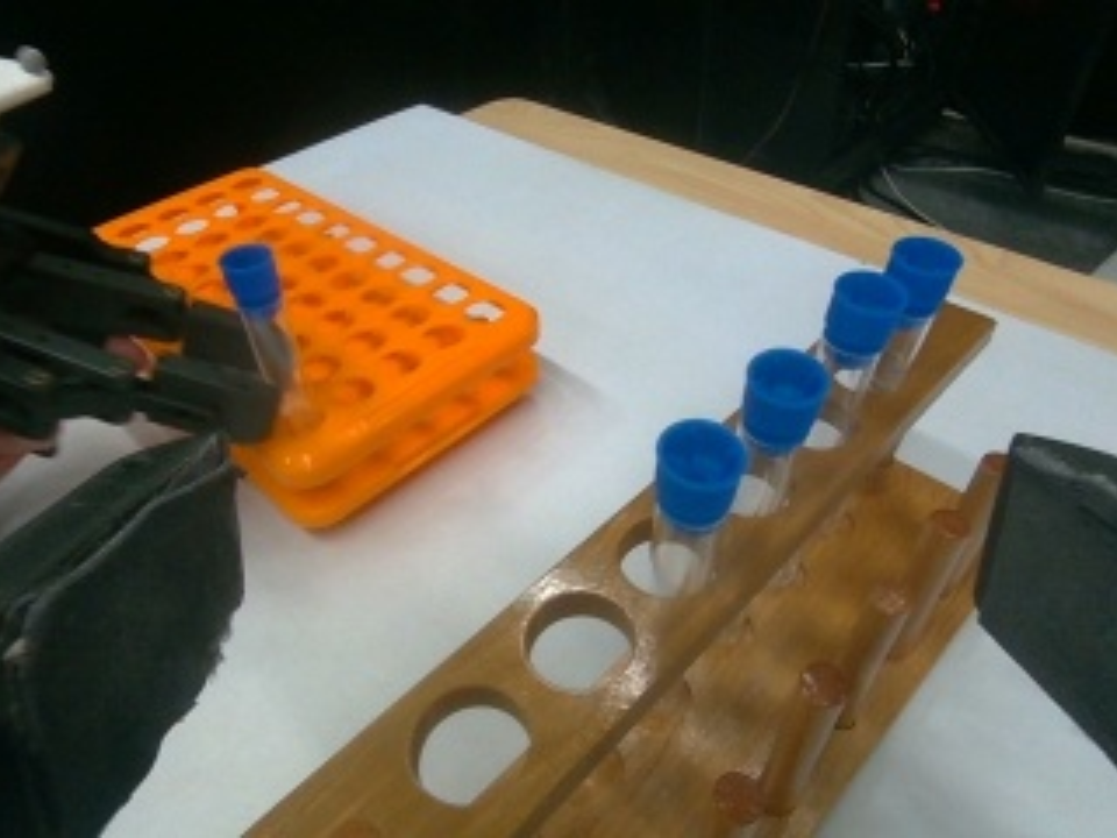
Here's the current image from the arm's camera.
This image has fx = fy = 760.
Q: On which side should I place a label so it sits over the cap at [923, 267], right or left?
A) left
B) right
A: B) right
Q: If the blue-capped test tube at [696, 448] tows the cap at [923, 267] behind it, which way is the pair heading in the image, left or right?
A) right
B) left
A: B) left
